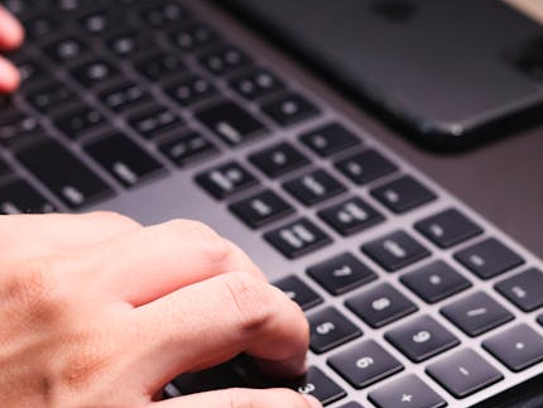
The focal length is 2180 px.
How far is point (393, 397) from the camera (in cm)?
56.6
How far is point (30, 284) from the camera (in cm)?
57.8
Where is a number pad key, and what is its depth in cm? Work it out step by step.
Pixel: (407, 399)
Edges: (369, 397), (446, 403)
Size in the image = sqrt((446 - 369)**2 + (403 - 397)**2) = 77 px
Actual size ~ 2.0 cm
Depth = focal length * actual size / size in the image = 2180 * 2.0 / 77 = 56.6 cm
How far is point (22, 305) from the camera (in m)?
0.57
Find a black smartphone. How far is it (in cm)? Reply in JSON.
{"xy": [399, 30], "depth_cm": 73.0}
